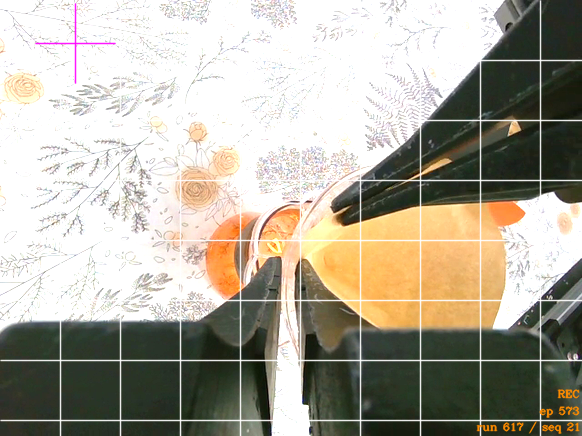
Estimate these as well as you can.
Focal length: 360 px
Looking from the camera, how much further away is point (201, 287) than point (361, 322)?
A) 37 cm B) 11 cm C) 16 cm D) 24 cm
D
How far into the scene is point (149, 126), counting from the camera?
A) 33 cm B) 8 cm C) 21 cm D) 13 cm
A
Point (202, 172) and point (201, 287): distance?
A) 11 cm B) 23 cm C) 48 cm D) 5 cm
A
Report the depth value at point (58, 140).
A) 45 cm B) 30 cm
B
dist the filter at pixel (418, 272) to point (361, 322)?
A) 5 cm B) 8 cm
B
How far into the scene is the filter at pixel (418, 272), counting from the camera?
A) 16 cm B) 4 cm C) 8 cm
A
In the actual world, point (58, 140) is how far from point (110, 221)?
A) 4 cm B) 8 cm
B
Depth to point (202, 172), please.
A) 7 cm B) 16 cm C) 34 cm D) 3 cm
C
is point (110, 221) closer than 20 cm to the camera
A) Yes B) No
B
